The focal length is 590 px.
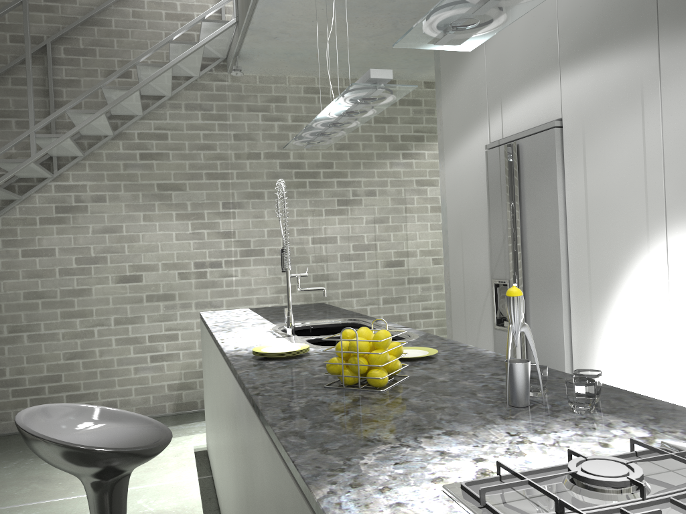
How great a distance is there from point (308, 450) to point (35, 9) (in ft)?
16.6

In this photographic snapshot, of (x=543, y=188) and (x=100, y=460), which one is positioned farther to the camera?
(x=543, y=188)

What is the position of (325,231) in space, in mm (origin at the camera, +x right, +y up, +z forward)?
(-160, 242, 5578)

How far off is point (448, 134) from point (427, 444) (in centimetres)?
365

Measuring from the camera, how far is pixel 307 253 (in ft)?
18.1

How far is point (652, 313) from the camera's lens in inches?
107

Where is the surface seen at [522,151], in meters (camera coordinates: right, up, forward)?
(1.07, 0.63, 3.54)

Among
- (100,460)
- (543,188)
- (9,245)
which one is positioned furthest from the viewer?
(9,245)

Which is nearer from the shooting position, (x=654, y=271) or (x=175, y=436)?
(x=654, y=271)

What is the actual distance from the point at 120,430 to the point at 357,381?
2.82ft

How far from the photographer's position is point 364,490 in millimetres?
966

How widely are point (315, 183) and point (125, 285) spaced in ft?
6.28

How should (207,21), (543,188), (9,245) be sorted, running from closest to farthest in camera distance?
(543,188), (207,21), (9,245)

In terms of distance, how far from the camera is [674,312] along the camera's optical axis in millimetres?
2588

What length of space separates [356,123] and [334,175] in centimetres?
245

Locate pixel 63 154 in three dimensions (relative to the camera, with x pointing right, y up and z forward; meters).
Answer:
(-2.25, 0.83, 4.78)

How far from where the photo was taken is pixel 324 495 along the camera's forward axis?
95 centimetres

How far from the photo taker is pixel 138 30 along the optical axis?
16.8 ft

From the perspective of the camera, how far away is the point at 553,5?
327 centimetres

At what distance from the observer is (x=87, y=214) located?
4.99m

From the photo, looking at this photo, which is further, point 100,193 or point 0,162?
point 100,193

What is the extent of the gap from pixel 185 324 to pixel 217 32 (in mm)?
2440

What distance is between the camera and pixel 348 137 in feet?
18.5
